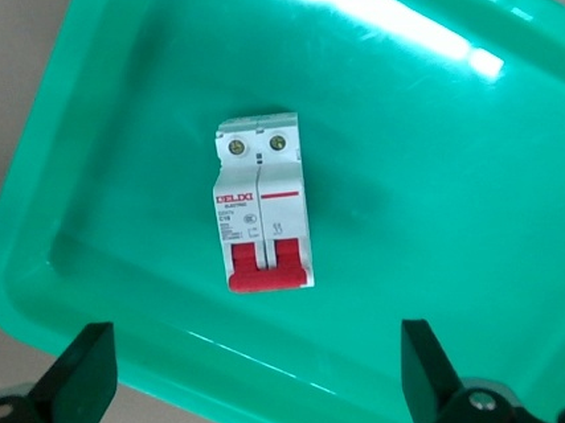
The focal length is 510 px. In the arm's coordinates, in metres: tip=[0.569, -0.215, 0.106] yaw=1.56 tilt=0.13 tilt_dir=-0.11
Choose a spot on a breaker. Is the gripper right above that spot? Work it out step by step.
Breaker: at (260, 196)
Where the gripper would land: (264, 268)
Error right in the image ~ -0.001 m
Error up in the image ~ 0.029 m
Image right, in the arm's axes = (cos(yaw), sin(yaw)) = (cos(1.56), sin(1.56)) = (0.011, 1.000)
Image up, in the arm's axes = (-sin(yaw), cos(yaw)) = (-1.000, 0.011)
Move = error right * image right + error up * image up = -0.001 * (0.011, 1.000) + 0.029 * (-1.000, 0.011) = (-0.029, -0.001) m
Goal = tip + move = (0.569, -0.215) + (-0.029, -0.001) = (0.540, -0.216) m
Length of the move = sqrt((-0.029)**2 + (-0.001)**2) = 0.029 m
Lined up (within 0.02 m)? 0.029 >= 0.02, so no
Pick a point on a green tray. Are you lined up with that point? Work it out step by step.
Green tray: at (507, 163)
Where the gripper would land: (264, 268)
Error right in the image ~ 0.122 m
Error up in the image ~ 0.024 m
Image right, in the arm's axes = (cos(yaw), sin(yaw)) = (cos(1.56), sin(1.56)) = (0.011, 1.000)
Image up, in the arm's axes = (-sin(yaw), cos(yaw)) = (-1.000, 0.011)
Move = error right * image right + error up * image up = 0.122 * (0.011, 1.000) + 0.024 * (-1.000, 0.011) = (-0.023, 0.122) m
Goal = tip + move = (0.569, -0.215) + (-0.023, 0.122) = (0.546, -0.093) m
Length of the move = sqrt((-0.023)**2 + 0.122**2) = 0.124 m
Lined up (within 0.02 m)? 0.124 >= 0.02, so no
